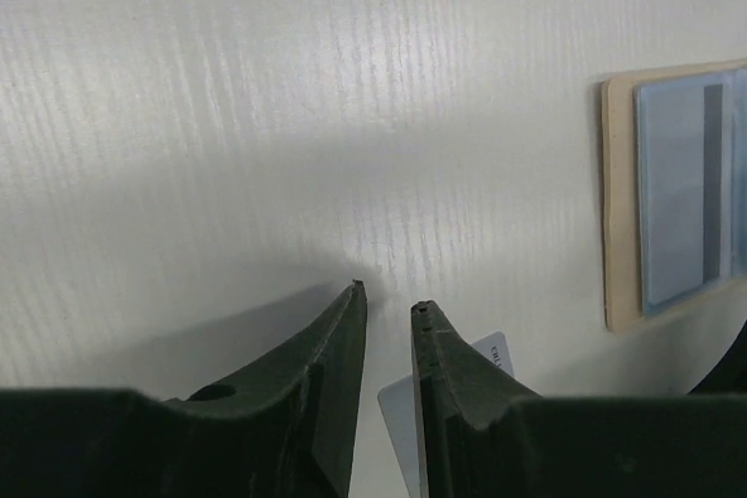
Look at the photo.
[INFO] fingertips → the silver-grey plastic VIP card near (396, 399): 0.04 metres
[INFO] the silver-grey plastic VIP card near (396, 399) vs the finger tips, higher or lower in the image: lower
